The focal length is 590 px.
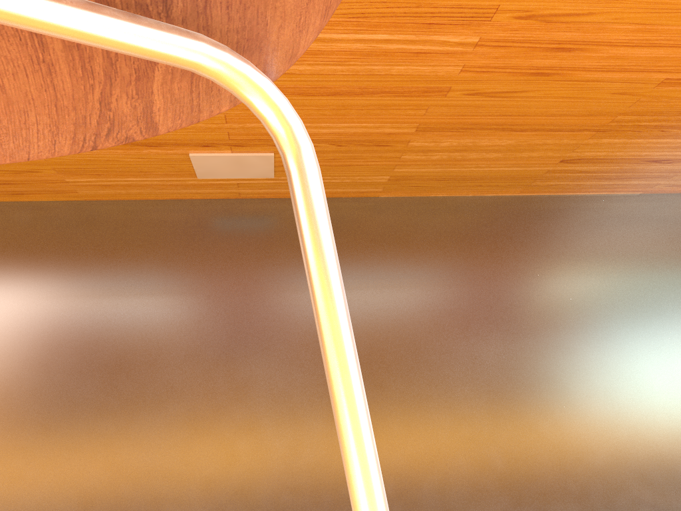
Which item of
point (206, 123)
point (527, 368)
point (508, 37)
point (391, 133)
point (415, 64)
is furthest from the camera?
point (527, 368)

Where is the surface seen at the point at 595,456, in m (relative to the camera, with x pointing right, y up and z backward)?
(0.43, -0.33, -0.98)

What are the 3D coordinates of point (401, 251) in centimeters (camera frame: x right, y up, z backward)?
(11, 1, -102)

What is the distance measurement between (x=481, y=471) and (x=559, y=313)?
0.99ft

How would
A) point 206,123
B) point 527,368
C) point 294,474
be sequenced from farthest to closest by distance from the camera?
point 527,368 > point 294,474 > point 206,123

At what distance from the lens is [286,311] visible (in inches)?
38.5

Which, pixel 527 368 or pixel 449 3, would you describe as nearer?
pixel 449 3

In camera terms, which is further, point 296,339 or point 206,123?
point 296,339

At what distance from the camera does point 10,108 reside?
0.21 metres

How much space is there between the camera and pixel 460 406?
98 cm

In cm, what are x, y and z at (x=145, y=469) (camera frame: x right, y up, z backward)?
(-30, -33, -90)

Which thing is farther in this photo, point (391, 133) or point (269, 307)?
point (269, 307)

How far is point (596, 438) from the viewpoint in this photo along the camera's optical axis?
990 millimetres

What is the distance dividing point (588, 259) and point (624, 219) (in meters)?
0.11

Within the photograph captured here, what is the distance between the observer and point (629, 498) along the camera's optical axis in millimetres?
974

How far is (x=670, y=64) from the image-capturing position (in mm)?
630

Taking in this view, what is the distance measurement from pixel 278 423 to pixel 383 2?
2.18 ft

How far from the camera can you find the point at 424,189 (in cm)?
101

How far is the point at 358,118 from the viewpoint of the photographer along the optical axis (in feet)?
2.37

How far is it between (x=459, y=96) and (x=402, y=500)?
63cm

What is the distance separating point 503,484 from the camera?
96 centimetres

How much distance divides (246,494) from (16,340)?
1.42 ft

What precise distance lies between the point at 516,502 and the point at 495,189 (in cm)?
52
